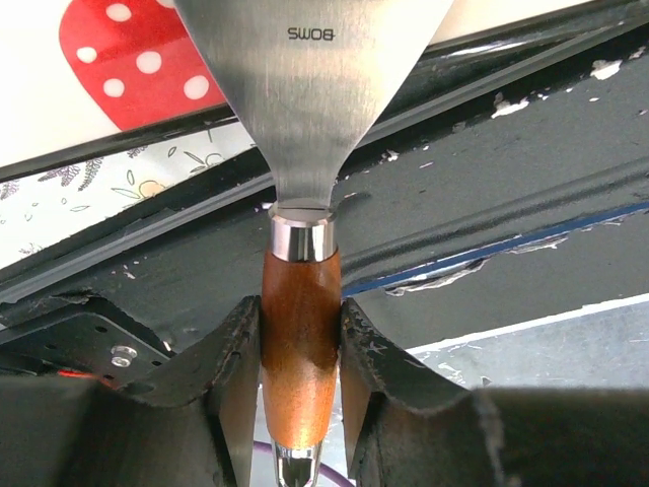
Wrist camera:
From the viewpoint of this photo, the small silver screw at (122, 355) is 24.8 cm away.
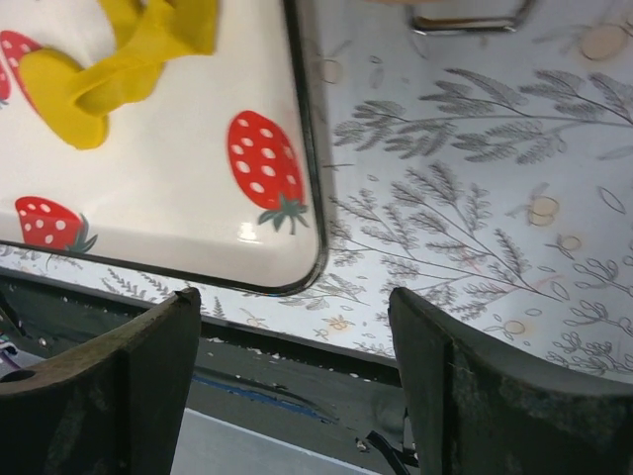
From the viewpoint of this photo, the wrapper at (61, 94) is 21.7 cm away.
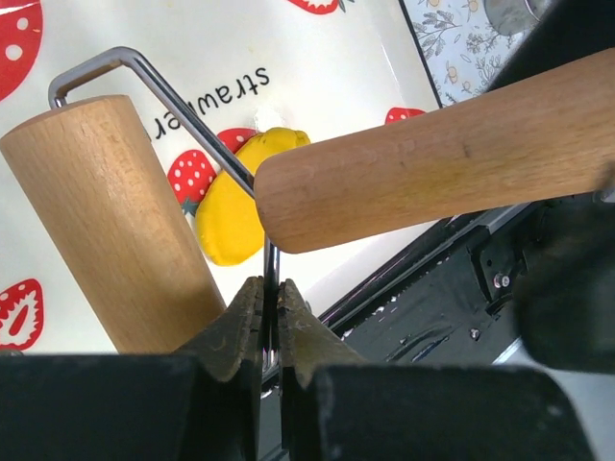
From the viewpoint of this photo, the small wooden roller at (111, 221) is 10.9 cm away.
